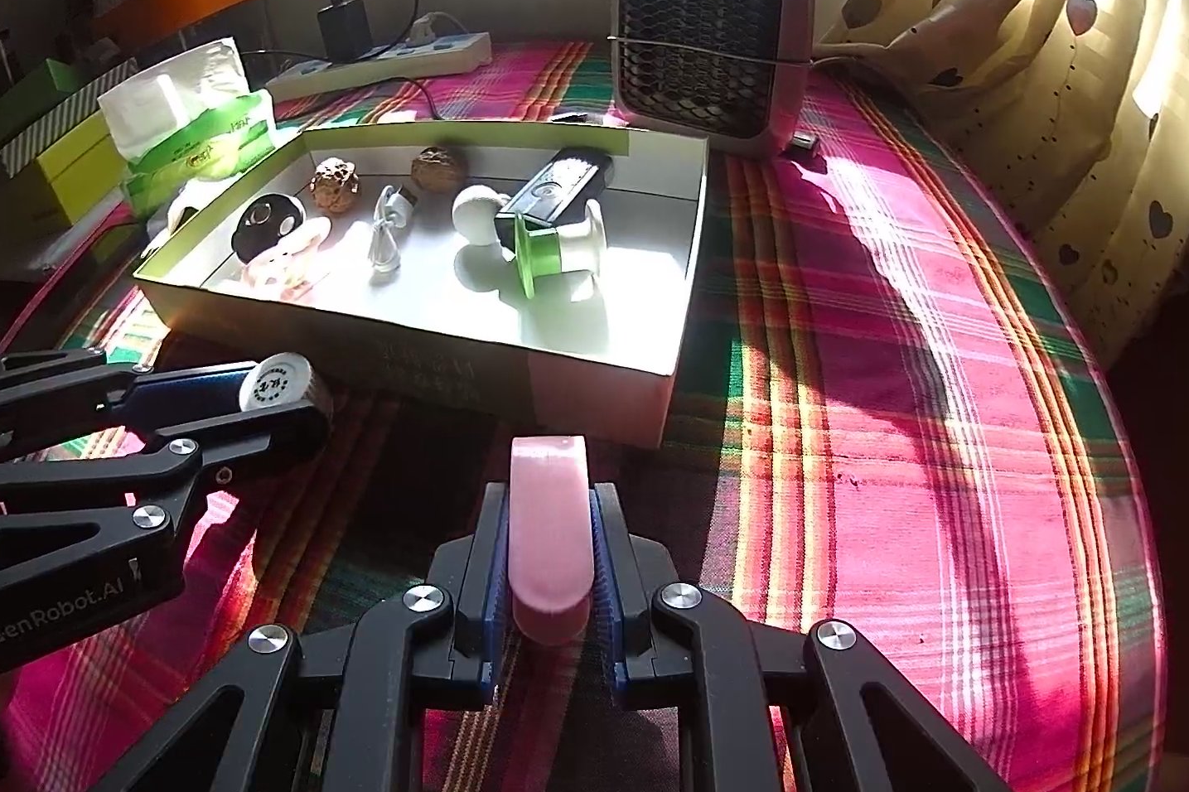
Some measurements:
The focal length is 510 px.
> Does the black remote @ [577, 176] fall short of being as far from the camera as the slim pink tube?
No.
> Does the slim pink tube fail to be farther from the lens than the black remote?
Yes.
